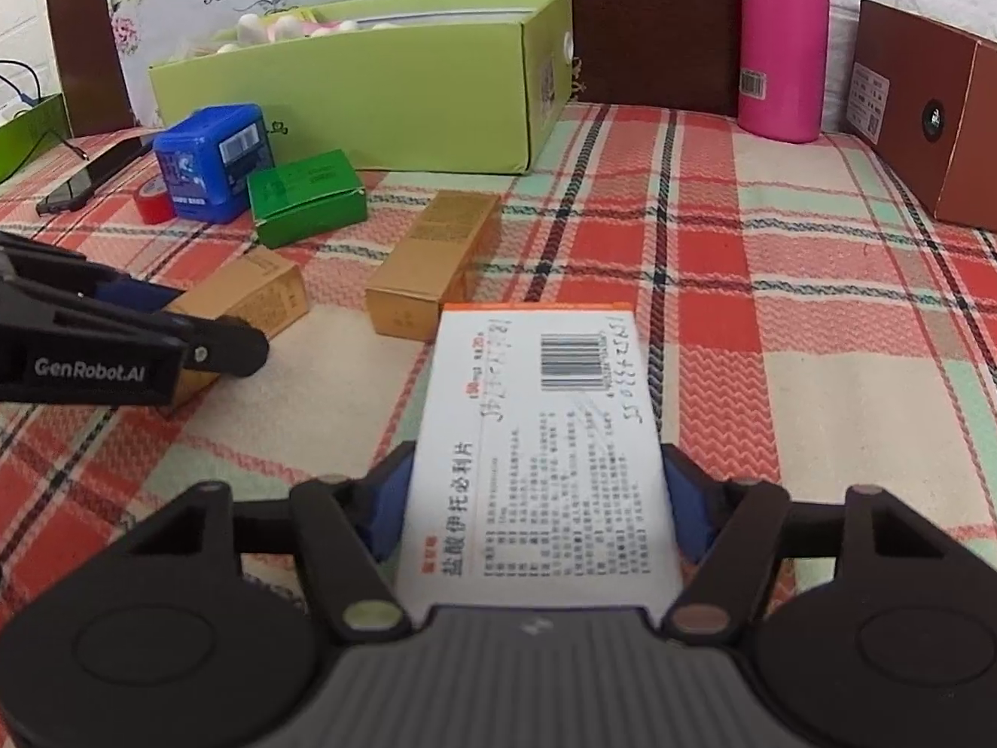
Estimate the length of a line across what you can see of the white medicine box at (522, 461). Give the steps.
True span ~ 5.9 cm
Endpoints: (414, 462), (662, 460)
Apparent span = sqrt((662 - 414)**2 + (462 - 460)**2) = 248 px
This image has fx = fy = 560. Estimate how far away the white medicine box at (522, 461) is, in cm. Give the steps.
Distance = focal length * true span / apparent span = 560 * 5.9 / 248 = 13.3 cm
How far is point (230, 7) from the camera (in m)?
0.421
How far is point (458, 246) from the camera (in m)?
0.221
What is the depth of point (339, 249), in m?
0.264
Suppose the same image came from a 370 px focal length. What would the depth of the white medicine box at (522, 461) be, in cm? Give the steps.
Distance = focal length * true span / apparent span = 370 * 5.9 / 248 = 8.8 cm
